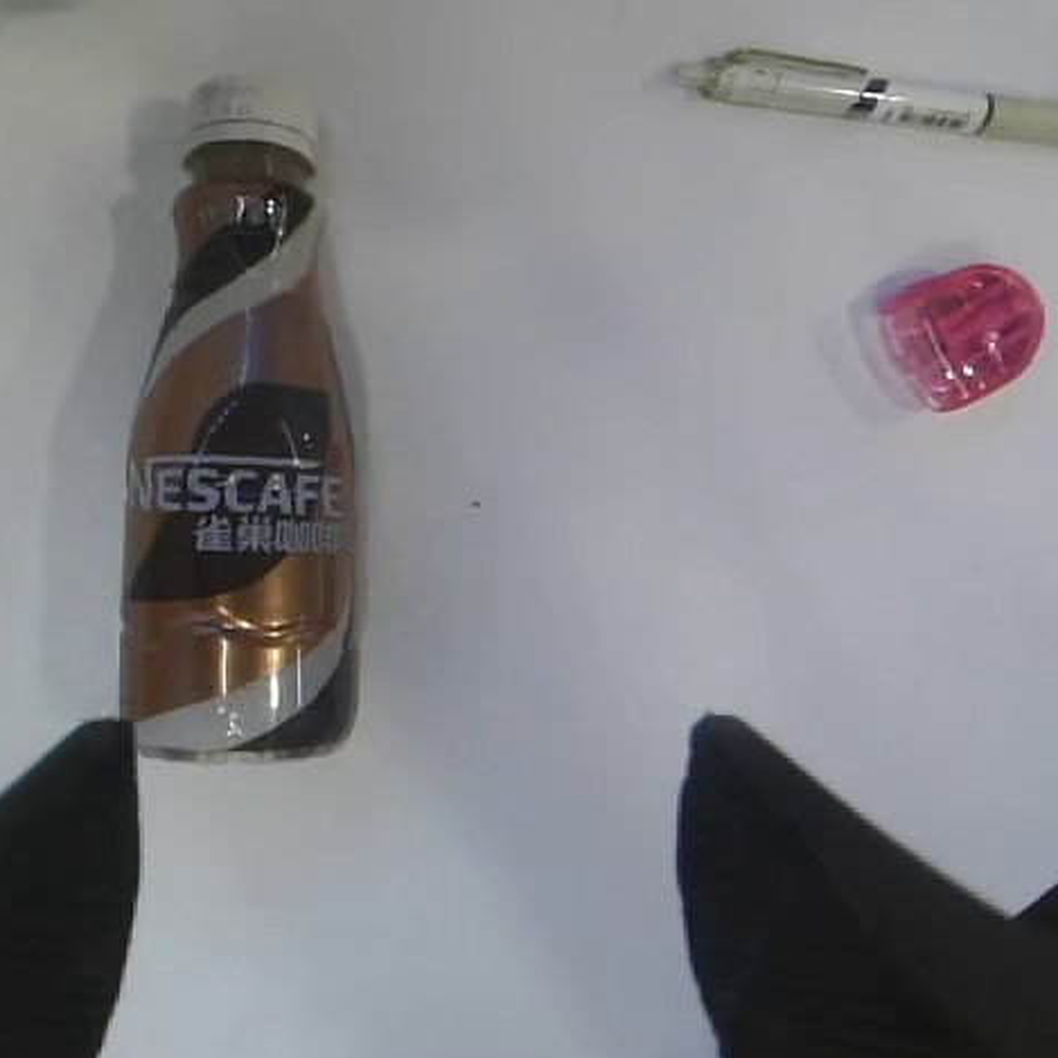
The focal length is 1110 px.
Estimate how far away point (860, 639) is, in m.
0.332
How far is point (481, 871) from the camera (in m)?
0.317
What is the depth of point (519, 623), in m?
0.319
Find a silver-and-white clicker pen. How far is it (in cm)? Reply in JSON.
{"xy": [747, 77], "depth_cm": 32.1}
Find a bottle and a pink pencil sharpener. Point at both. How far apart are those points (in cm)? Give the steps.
Bottle: pixel (242, 517), depth ≈ 25.2 cm
Pink pencil sharpener: pixel (959, 332), depth ≈ 32.1 cm
Offset across the image ≈ 20.4 cm
Depth offset = 32.1 - 25.2 = 6.9 cm
Straight-line distance = sqrt(offset across the image^2 + depth offset^2) = sqrt(20.4^2 + 6.9^2) = 21.5 cm
